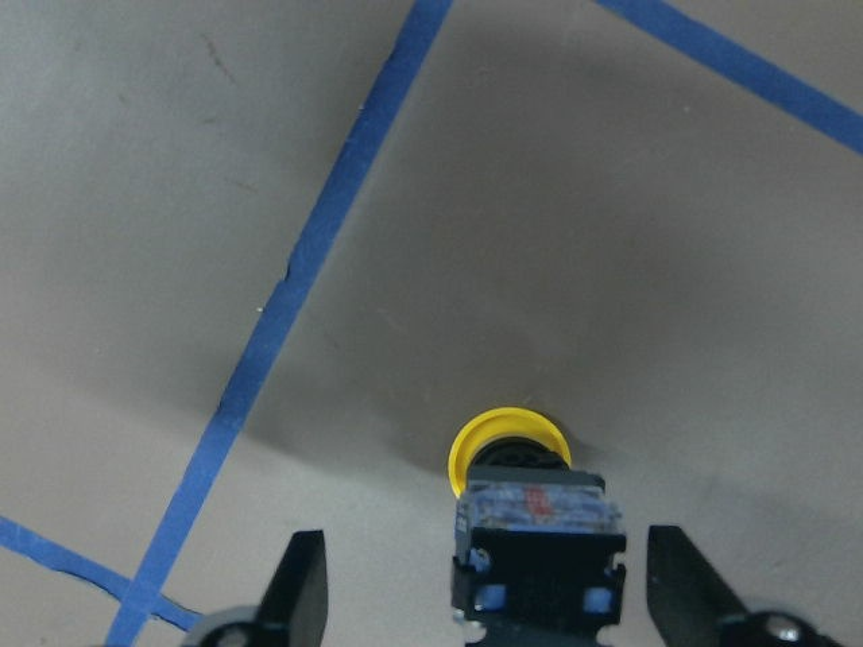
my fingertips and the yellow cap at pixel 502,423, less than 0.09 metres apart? Yes.
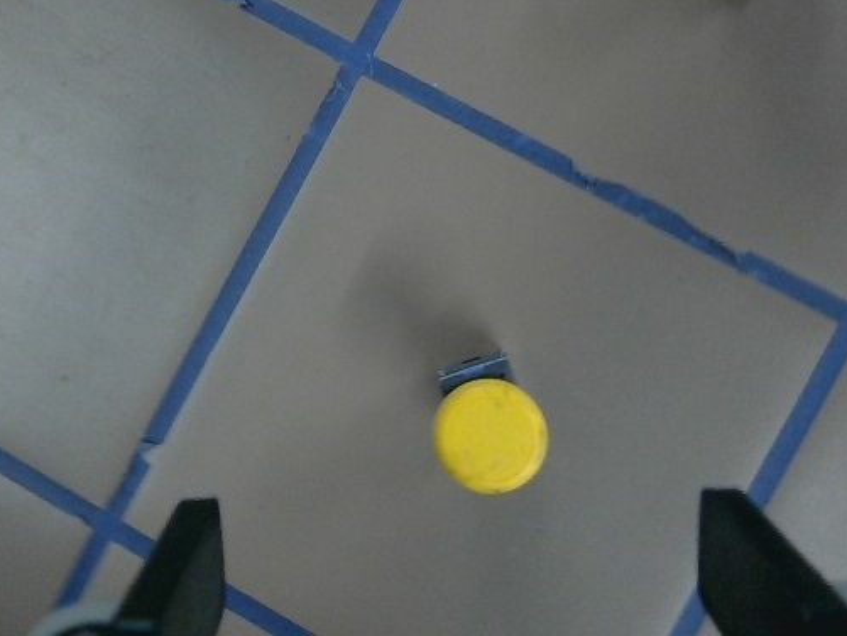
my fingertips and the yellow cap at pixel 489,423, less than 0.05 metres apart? No.
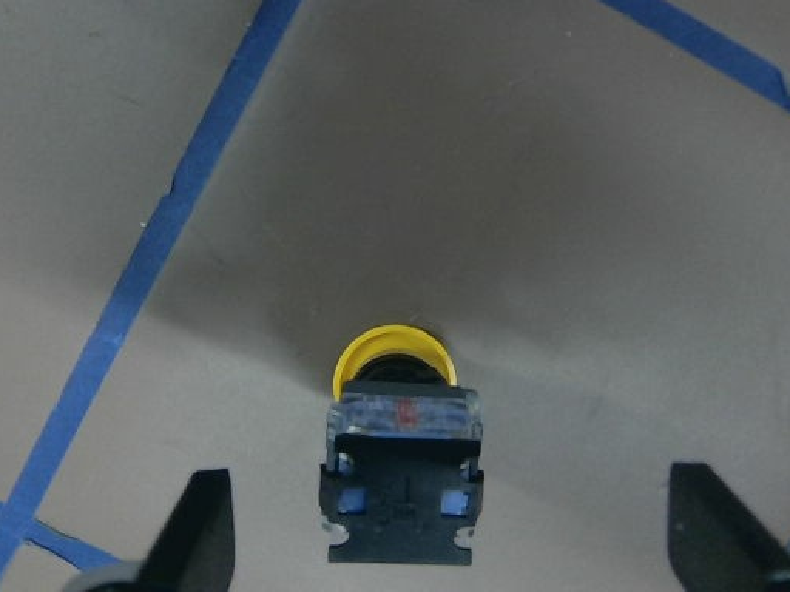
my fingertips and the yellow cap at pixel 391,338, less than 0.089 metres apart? Yes.
